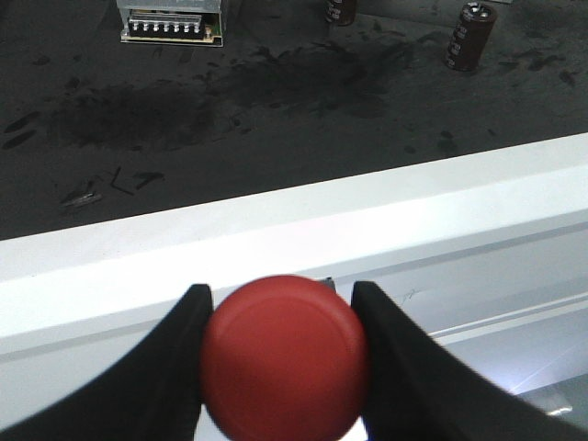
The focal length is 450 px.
closer to camera (point (518, 181) vs point (548, 49)): Point (518, 181)
farther from camera (point (446, 186) vs point (288, 130)): Point (288, 130)
spatial distance point (44, 366) to point (548, 49): 502 mm
point (288, 130) to point (209, 56) dist: 123 mm
point (518, 181) distance from point (146, 255): 244 mm
viewer distance to point (44, 366): 275 mm
